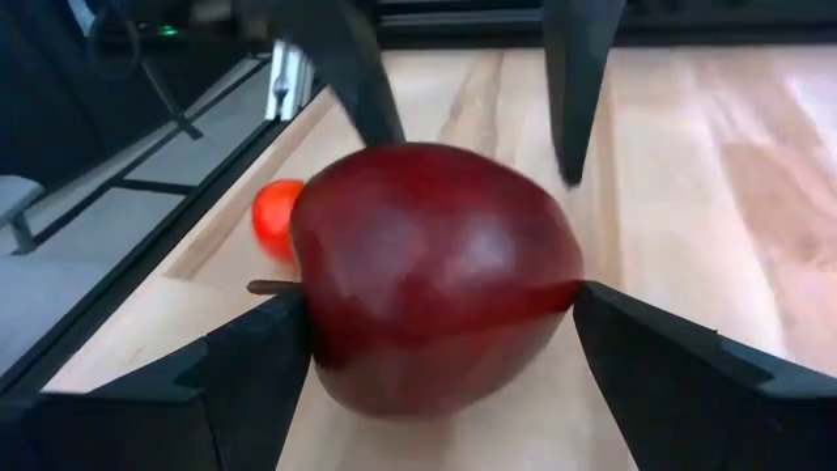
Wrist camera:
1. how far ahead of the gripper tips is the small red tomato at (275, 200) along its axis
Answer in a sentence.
In the gripper's forward direction, the gap from the tips to the small red tomato at (275, 200) measures 55 mm.
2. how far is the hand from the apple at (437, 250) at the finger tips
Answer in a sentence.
The Euclidean distance from the gripper fingertips to the apple at (437, 250) is 29 mm.
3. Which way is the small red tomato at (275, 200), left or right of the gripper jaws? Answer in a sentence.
The small red tomato at (275, 200) is positioned to the gripper's left.
